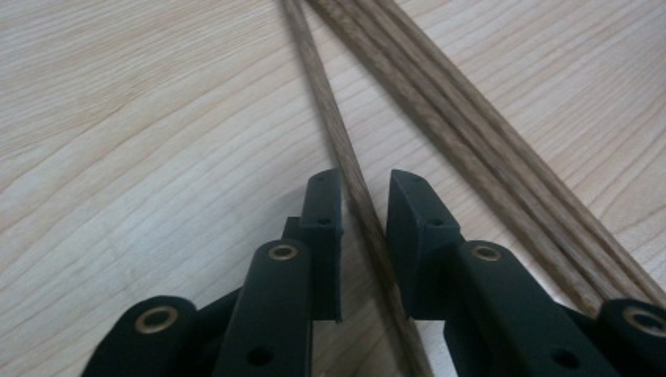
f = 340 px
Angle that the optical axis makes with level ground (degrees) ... 69
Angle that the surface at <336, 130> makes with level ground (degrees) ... 0
